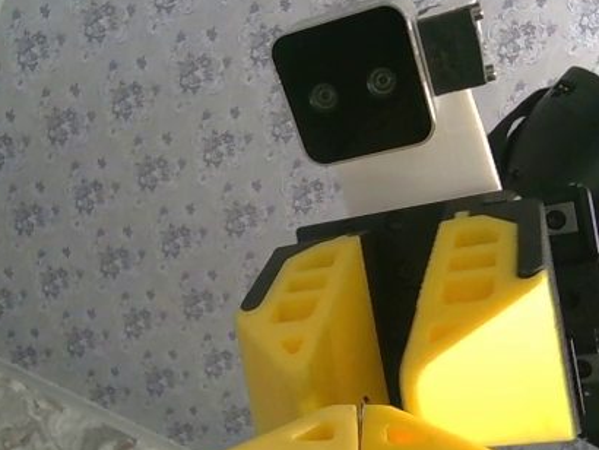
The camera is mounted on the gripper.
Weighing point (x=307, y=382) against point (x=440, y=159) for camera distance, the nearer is point (x=307, y=382).
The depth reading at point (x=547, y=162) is 22.1cm.
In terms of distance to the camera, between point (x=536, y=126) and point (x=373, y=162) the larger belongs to point (x=536, y=126).
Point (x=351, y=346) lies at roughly 13.5cm from the camera.
